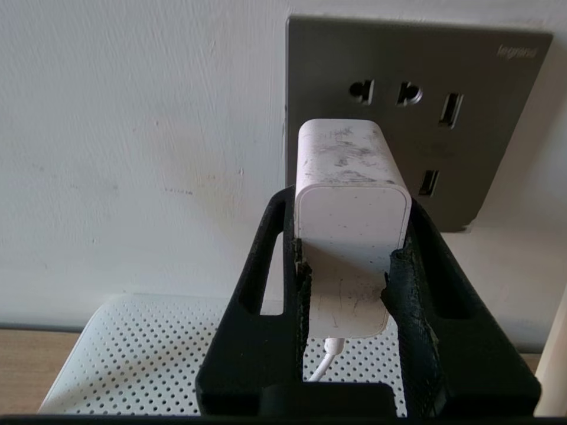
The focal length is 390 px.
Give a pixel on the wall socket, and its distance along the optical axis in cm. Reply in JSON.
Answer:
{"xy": [463, 71], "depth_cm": 13.1}

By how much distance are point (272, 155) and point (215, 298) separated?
0.343 ft

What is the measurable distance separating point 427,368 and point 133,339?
18.8 cm

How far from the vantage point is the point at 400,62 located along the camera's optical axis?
13.1cm

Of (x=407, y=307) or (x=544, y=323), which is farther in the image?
(x=544, y=323)

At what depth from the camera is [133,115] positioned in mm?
158

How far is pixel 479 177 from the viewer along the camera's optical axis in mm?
159

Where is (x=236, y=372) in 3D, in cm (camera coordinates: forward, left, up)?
(7.2, 0.9, -3.0)

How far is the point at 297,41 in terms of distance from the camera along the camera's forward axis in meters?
0.129

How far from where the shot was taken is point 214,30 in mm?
136

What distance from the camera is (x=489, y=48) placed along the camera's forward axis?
0.126m

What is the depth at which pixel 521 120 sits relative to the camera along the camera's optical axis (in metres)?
0.151

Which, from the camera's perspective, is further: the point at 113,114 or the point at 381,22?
the point at 113,114

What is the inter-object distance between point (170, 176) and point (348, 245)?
0.334 feet

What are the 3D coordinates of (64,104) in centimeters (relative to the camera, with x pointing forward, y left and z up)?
(15.7, 8.6, 4.2)

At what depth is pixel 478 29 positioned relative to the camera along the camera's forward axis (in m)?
0.124

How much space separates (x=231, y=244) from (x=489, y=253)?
13.8cm

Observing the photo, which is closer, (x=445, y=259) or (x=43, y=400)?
(x=445, y=259)
